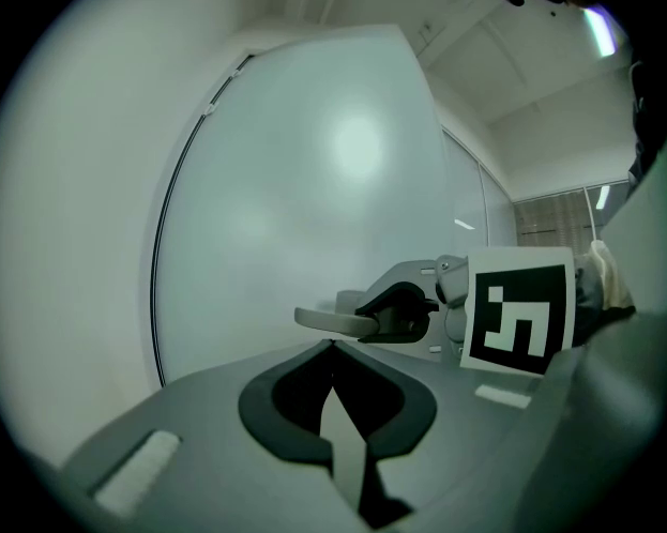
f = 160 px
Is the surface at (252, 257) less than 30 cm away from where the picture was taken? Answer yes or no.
no

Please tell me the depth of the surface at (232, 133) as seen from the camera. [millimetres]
About 469 mm from the camera.

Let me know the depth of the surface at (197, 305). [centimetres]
Its depth is about 45.0 cm.

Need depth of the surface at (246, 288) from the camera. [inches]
The camera is 20.3 in from the surface at (246, 288).

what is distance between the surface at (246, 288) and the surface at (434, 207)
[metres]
Close to 1.015 m.

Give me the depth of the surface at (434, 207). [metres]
It's roughly 0.812 m from the lens.

